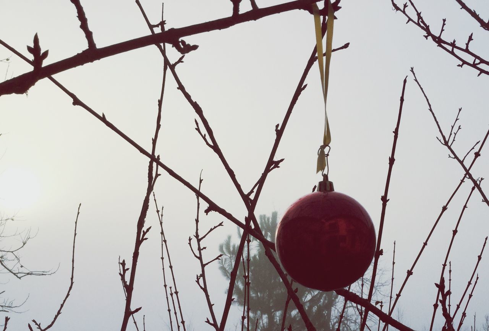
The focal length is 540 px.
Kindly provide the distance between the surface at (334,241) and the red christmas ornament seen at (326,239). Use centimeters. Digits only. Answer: 0.5
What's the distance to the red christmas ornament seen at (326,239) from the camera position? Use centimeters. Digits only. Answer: 30.5
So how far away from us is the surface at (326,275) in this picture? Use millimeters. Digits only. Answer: 309
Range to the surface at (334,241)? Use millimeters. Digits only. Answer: 306
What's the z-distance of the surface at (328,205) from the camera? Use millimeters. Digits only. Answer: 310
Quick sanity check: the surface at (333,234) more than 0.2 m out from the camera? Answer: yes
